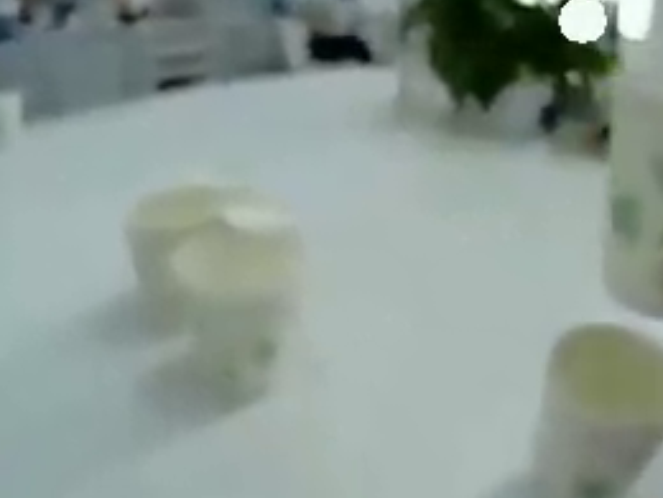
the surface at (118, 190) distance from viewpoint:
61.0cm
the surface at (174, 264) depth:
29.9cm
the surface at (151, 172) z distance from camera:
66.6cm
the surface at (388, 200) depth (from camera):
60.4cm
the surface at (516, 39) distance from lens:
76.6cm
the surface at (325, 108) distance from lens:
98.4cm
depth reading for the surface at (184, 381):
32.9cm
